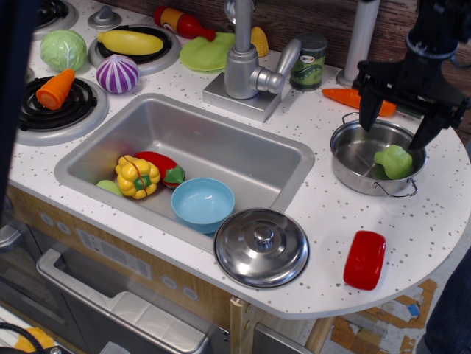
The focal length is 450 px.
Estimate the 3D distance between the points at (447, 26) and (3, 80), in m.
0.312
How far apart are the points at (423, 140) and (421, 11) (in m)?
0.124
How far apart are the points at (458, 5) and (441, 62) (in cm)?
4.5
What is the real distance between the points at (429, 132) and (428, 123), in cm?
1.0
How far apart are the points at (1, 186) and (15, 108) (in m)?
0.029
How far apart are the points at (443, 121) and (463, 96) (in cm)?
2.6
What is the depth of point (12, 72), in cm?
13.4
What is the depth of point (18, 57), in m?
0.133
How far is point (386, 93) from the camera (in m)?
0.416
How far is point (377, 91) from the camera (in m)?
0.416
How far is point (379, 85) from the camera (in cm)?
41.6
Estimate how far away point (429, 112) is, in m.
0.404
